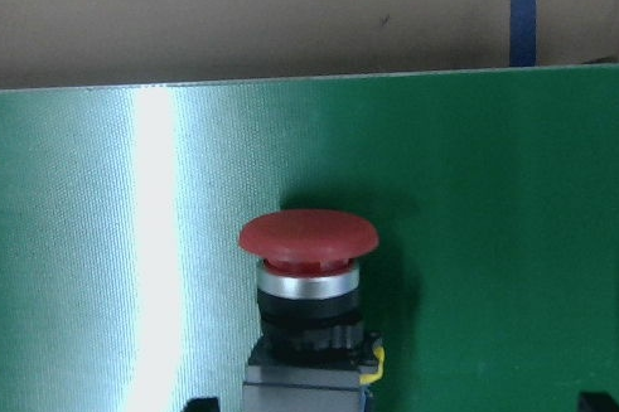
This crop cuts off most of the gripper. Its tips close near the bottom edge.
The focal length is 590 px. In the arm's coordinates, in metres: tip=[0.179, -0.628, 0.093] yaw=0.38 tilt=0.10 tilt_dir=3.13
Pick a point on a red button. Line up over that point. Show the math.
Red button: pixel (305, 241)
Going straight down, the gripper lands at: (396, 371)
Gap right in the picture ~ -0.023 m
Gap up in the picture ~ 0.047 m
Picture right, in the arm's axes = (cos(yaw), sin(yaw)) = (cos(0.38), sin(0.38)) = (0.929, 0.371)
Picture up, in the arm's axes = (-sin(yaw), cos(yaw)) = (-0.371, 0.929)
Move = gap right * picture right + gap up * picture up = -0.023 * (0.929, 0.371) + 0.047 * (-0.371, 0.929) = (-0.039, 0.035) m
Goal = tip + move = (0.179, -0.628) + (-0.039, 0.035) = (0.140, -0.593) m
Distance to move = sqrt((-0.039)**2 + 0.035**2) = 0.052 m
Lined up before moving (within 0.02 m)? 0.052 >= 0.02, so no
